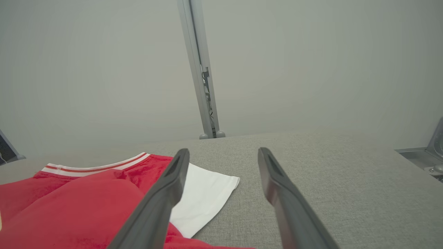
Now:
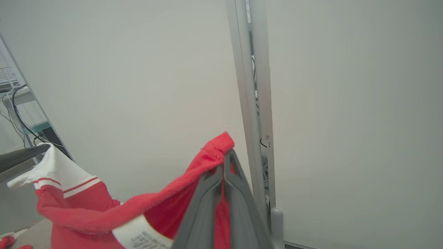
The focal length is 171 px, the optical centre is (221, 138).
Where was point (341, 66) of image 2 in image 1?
[229, 9]
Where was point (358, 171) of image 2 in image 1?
[250, 80]
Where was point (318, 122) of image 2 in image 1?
[223, 48]
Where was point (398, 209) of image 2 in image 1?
[274, 103]
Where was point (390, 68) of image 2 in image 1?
[253, 11]
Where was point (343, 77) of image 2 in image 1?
[231, 17]
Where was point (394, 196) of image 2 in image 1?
[270, 94]
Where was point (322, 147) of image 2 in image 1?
[228, 66]
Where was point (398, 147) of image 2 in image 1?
[265, 60]
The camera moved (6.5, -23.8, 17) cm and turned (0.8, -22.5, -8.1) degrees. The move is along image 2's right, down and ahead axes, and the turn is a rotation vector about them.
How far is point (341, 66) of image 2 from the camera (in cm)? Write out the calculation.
Match in image 1: (229, 9)
Lens distortion: small
With the camera's turn undone = (229, 9) rotated by (-0.8, 22.5, 8.1) degrees = (322, 4)
Disparity in y = 4 - 66 = -62 px
Pixels from centre = 4 - 138 = -134 px
Depth = (focal length * move down - pixels from centre * move ahead) / disparity = (171 * (-23.8) - (-134) * 17) / (-62) = (-4069.8 - (-2278)) / (-62) = -1791.8 / (-62) = 28.9 cm
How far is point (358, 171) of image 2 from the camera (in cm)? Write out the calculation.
Match in image 1: (250, 80)
Lens distortion: small
With the camera's turn undone = (250, 80) rotated by (-0.8, 22.5, 8.1) degrees = (338, 84)
Disparity in y = 84 - 171 = -87 px
Pixels from centre = 84 - 138 = -54 px
Depth = (focal length * move down - pixels from centre * move ahead) / disparity = (171 * (-23.8) - (-54) * 17) / (-87) = (-4069.8 - (-918)) / (-87) = -3151.8 / (-87) = 36.2 cm
